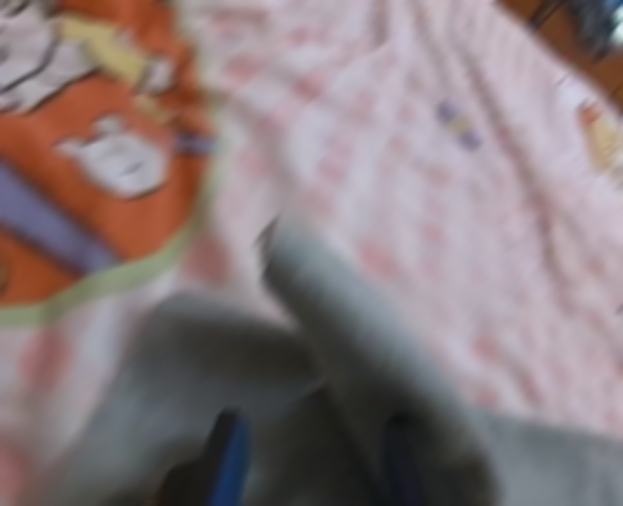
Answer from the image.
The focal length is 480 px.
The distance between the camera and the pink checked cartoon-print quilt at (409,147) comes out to 33.7 cm.
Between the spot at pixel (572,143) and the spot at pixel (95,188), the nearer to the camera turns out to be the spot at pixel (95,188).
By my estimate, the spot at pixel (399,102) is 38.2 cm from the camera.
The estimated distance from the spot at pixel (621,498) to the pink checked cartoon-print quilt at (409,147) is 27.4 cm.
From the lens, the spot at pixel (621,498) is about 20.2 cm away.
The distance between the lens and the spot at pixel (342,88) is 32.7 cm.
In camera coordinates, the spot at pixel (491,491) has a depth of 12.7 cm.
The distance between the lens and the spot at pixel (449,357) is 20.4 cm.
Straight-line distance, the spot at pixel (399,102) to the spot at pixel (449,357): 24.9 cm.
